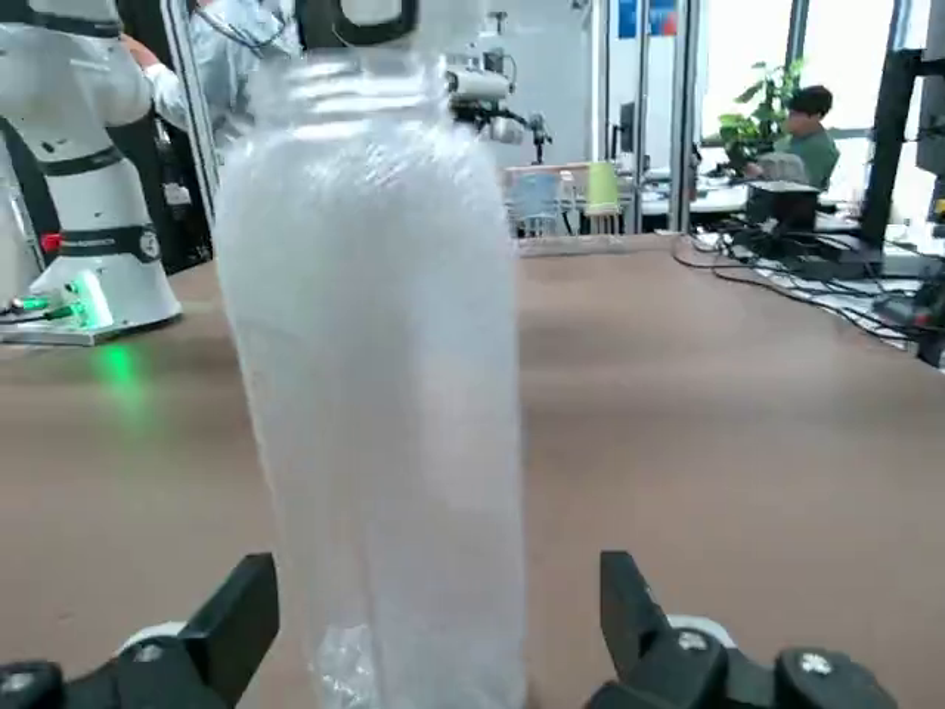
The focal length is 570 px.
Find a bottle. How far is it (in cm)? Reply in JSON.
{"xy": [365, 251], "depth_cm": 14.4}
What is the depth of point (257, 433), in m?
0.179
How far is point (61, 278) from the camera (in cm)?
79.6
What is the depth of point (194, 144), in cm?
144.5
